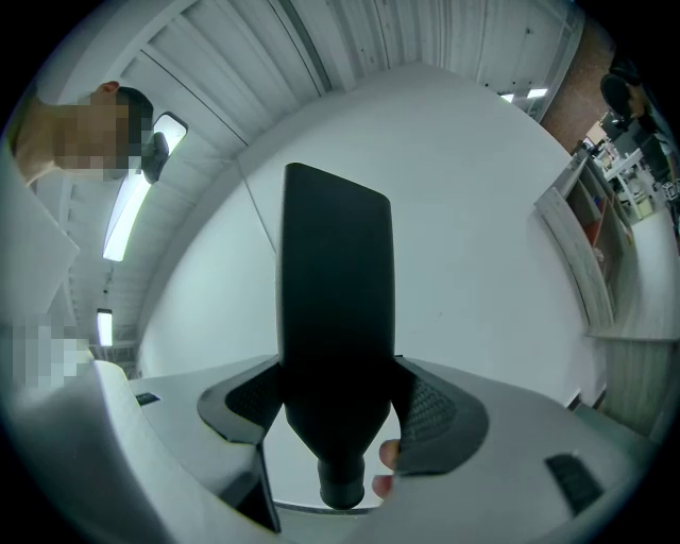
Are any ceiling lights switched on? Yes, there are lit lights on the ceiling.
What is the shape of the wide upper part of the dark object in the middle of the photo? Roughly rectangular
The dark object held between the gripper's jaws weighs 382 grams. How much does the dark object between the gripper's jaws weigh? 382 grams
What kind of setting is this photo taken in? It is an indoor room with white walls and a ridged ceiling, like a workshop or office.
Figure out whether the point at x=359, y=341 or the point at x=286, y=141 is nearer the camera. point at x=359, y=341
